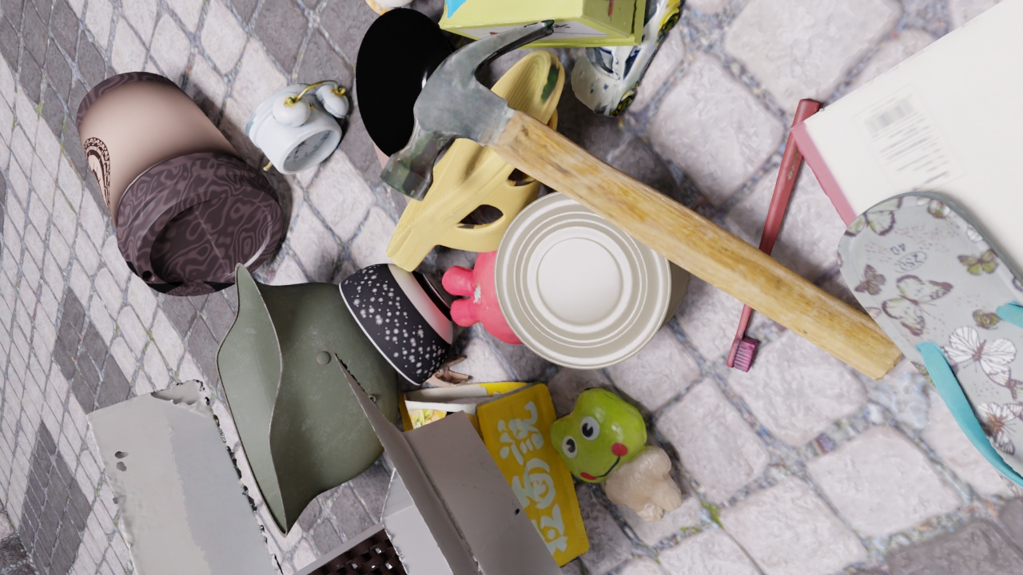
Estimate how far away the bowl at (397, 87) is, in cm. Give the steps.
Edges: (437, 22), (375, 145)
Real size across the view ≈ 11.6 cm
Apparent size = √((437 − 375)² + (145 − 22)²) = 138 px
Focal length ≈ 730 px
Depth = focal length × real size / apparent size = 730 × 11.6 / 138 = 61.4 cm
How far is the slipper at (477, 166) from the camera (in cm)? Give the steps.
Edges: (559, 60), (407, 271)
Real size across the view ≈ 20.4 cm
Apparent size = √((559 − 407)² + (271 − 60)²) = 260 px
Depth = focal length × real size / apparent size = 730 × 20.4 / 260 = 57.3 cm
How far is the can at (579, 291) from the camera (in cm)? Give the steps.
Edges: (502, 238), (655, 335)
Real size across the view ≈ 12.9 cm
Apparent size = √((655 − 502)² + (335 − 238)²) = 181 px
Depth = focal length × real size / apparent size = 730 × 12.9 / 181 = 52.0 cm
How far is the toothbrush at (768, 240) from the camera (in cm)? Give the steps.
Edges: (811, 99), (738, 370)
Real size across the view ≈ 18.5 cm
Apparent size = √((811 − 738)² + (370 − 99)²) = 281 px
Depth = focal length × real size / apparent size = 730 × 18.5 / 281 = 48.1 cm
